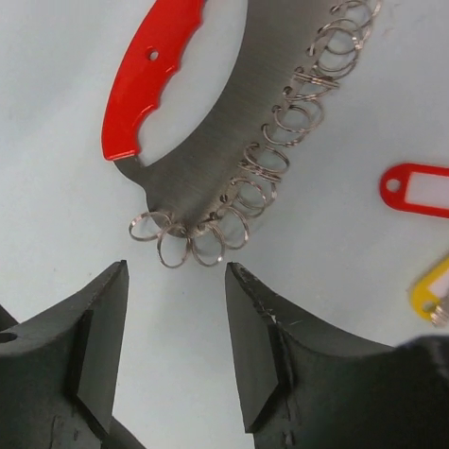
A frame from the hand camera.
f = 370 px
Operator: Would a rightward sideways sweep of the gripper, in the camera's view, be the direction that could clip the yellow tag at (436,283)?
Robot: yes
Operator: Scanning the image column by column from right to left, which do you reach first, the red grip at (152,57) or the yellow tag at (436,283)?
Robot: the yellow tag
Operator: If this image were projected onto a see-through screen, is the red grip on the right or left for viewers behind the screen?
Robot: right
